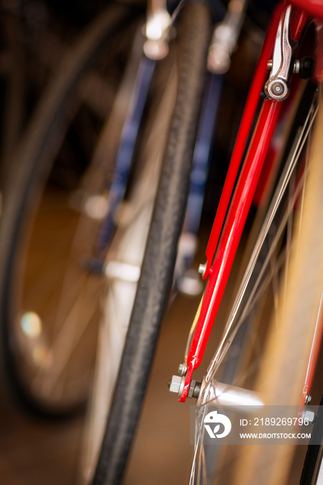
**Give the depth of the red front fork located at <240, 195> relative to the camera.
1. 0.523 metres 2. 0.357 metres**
1.

